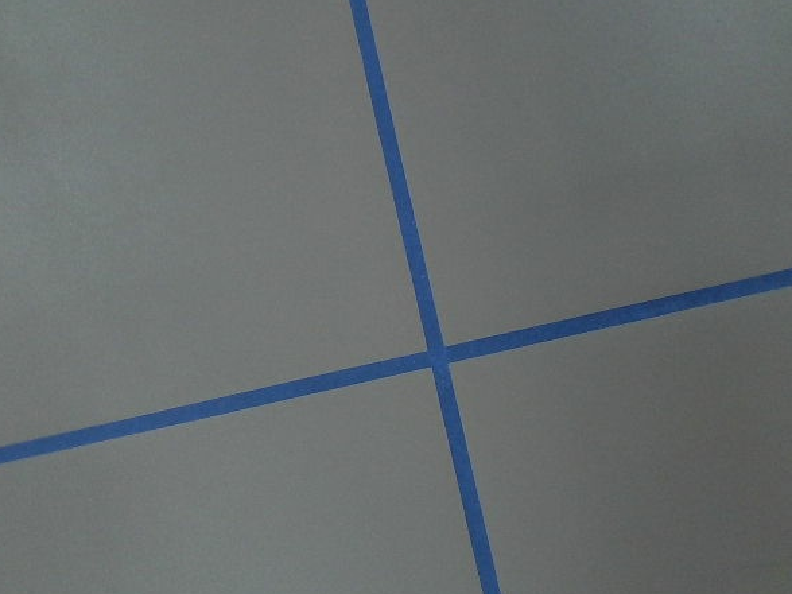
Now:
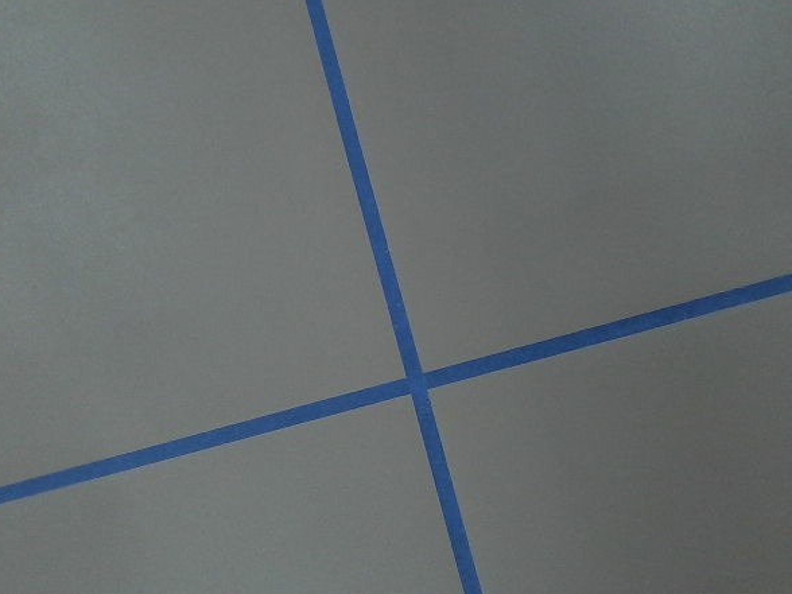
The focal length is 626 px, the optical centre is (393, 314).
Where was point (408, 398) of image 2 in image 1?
[429, 371]
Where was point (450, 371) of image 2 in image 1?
[472, 345]
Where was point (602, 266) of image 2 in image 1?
[629, 247]
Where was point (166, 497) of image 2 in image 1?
[179, 461]
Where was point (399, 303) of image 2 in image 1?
[423, 276]
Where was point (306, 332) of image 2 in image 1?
[328, 300]
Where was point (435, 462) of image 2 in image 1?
[453, 436]
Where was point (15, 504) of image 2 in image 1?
[25, 462]
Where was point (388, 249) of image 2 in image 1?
[415, 221]
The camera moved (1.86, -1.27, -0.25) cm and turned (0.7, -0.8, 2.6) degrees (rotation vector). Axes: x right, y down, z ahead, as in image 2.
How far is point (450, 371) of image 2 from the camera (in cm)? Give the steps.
Match in image 1: (472, 345)
Lens distortion: small
Without the rotation = (472, 345) rotated by (-0.7, 0.8, -2.6) degrees = (482, 349)
Shift in x = 482 - 450 = 32 px
Pixels from centre = 482 - 393 = 89 px
Depth = (focal length * move right - pixels from centre * move ahead) / shift = (626 * 1.86 - 89 * (-0.25)) / 32 = (1164.36 - (-22.25)) / 32 = 1186.61 / 32 = 37.1 cm
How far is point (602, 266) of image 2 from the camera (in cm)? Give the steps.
Match in image 1: (629, 247)
Lens distortion: small
Without the rotation = (629, 247) rotated by (-0.7, 0.8, -2.6) degrees = (636, 244)
Shift in x = 636 - 602 = 34 px
Pixels from centre = 636 - 393 = 243 px
Depth = (focal length * move right - pixels from centre * move ahead) / shift = (626 * 1.86 - 243 * (-0.25)) / 34 = (1164.36 - (-60.75)) / 34 = 1225.11 / 34 = 36.0 cm
